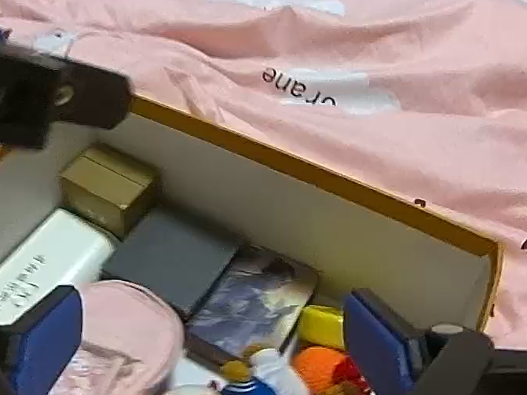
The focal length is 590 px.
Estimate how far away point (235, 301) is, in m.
0.384
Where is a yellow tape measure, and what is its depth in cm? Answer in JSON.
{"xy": [317, 323], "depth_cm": 35.1}
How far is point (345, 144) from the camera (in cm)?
51.2
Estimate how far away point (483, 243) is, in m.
0.311
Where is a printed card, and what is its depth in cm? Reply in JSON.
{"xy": [251, 303], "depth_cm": 38.3}
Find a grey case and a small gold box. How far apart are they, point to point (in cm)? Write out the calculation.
Grey case: pixel (174, 261), depth: about 39.6 cm
Small gold box: pixel (108, 188), depth: about 41.0 cm
Gap in the image plane: about 6.8 cm
Depth gap = 41.0 - 39.6 = 1.4 cm
Distance = sqrt(gap in the image plane^2 + depth gap^2) = sqrt(6.8^2 + 1.4^2) = 6.9 cm
